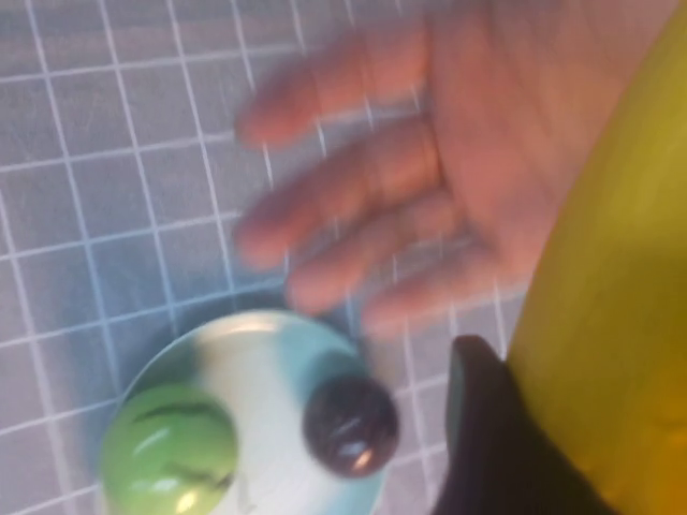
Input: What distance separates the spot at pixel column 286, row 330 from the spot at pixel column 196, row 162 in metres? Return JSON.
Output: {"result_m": 0.123}
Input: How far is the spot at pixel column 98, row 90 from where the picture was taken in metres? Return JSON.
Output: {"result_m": 0.376}
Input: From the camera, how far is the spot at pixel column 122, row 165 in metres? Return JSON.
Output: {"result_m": 0.384}
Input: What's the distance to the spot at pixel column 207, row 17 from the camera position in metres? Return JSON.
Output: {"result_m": 0.399}
